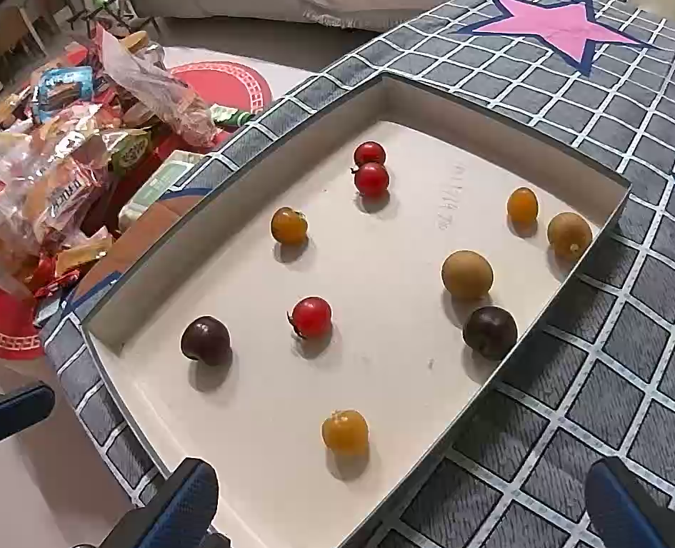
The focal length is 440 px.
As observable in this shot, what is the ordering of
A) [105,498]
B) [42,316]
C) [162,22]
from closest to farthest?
[42,316] < [105,498] < [162,22]

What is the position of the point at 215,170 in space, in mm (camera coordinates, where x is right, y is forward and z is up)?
(-99, 340, 85)

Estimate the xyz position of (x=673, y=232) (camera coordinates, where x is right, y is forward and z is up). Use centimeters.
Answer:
(21.6, 22.6, 3.6)

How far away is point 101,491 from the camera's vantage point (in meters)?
0.81

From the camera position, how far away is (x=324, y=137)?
1.056 feet

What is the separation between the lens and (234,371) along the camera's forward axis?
23.8 cm

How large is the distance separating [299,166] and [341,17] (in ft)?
3.94

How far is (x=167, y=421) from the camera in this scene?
0.23 metres

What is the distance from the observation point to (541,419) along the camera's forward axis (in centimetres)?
18.7

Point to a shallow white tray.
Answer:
(268,534)

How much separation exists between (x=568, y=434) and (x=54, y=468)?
114.9cm

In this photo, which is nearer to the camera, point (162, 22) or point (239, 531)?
point (239, 531)

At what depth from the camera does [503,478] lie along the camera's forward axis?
177mm

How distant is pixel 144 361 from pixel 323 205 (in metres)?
0.15

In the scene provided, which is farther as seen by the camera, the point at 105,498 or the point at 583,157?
the point at 105,498

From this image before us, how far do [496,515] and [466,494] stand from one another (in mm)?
18

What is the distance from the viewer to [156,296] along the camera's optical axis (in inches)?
11.04

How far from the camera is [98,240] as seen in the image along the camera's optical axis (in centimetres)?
55.4
